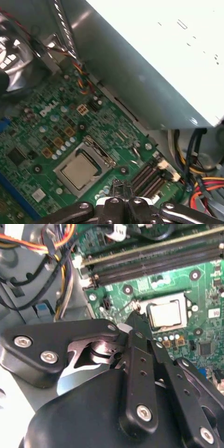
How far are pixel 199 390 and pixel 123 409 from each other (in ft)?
0.198

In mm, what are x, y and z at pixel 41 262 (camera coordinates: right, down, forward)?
(-82, -86, 218)

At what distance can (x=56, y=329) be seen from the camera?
0.296 feet

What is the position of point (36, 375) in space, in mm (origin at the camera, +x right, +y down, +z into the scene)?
(-28, 15, 69)

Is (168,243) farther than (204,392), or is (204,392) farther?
(168,243)

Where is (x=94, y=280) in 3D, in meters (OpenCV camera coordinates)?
(-0.019, -0.061, 0.201)

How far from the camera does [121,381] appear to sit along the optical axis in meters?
0.083

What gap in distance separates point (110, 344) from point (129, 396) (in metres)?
0.049

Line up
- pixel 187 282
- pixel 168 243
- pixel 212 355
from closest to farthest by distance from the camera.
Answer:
1. pixel 168 243
2. pixel 187 282
3. pixel 212 355

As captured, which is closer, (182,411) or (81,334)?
(182,411)

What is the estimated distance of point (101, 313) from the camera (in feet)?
0.786

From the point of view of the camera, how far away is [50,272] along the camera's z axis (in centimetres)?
23.0

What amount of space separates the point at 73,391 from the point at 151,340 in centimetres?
7.3

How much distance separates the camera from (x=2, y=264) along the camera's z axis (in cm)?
23.1

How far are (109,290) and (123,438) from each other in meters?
0.182

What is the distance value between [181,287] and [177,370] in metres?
0.137

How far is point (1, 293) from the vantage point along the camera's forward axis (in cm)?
25.0

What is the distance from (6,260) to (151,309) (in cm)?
18.5

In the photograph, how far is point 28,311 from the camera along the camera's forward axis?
26.5 centimetres

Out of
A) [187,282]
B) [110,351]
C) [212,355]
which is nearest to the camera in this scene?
[110,351]

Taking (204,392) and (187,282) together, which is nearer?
(204,392)

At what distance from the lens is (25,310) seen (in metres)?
0.265

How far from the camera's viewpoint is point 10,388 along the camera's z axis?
0.072 metres
